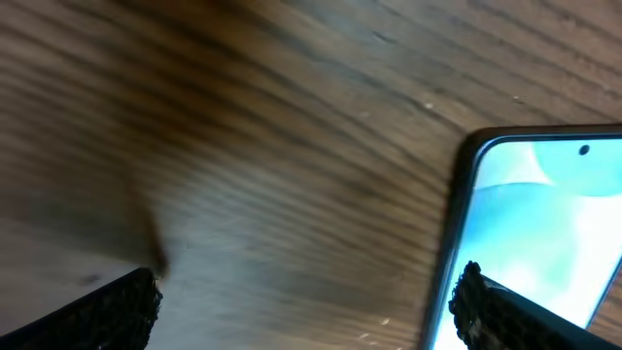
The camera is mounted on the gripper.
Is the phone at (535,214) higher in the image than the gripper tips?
yes

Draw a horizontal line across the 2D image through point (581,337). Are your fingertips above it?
yes

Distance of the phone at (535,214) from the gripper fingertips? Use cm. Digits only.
8.1

